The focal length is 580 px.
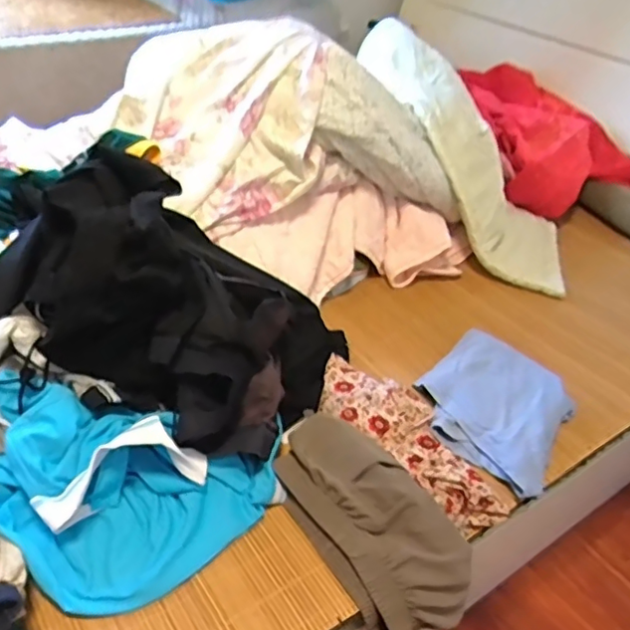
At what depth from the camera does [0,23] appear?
1.479 metres

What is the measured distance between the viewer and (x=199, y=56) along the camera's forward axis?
102.2cm

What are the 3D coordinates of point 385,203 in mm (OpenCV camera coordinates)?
(142, -227, 1219)

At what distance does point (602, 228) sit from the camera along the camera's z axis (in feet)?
4.994

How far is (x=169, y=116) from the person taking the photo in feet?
3.314

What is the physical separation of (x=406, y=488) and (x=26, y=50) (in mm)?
1369

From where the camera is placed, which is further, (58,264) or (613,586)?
(613,586)

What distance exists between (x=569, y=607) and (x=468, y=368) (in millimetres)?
596

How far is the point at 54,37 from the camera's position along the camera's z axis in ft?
4.704

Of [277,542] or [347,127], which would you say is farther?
[347,127]

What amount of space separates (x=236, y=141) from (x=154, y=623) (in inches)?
29.46

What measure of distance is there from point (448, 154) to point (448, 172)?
0.119 feet

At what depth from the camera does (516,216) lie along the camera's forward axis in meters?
1.399

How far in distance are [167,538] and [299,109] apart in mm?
724

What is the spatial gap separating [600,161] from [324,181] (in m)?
0.817

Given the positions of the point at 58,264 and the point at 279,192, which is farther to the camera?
the point at 279,192

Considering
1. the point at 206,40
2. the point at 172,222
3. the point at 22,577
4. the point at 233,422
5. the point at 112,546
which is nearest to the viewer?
the point at 22,577

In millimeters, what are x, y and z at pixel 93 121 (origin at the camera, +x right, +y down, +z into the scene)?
(-396, -342, 1016)

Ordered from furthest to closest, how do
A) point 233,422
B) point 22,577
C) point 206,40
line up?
point 206,40 > point 233,422 > point 22,577

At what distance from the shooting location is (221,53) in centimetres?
102.5

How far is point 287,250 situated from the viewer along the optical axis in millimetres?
1057

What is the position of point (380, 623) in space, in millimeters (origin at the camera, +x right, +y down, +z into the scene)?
(81, 386, 706)

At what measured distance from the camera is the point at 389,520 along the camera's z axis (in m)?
0.738
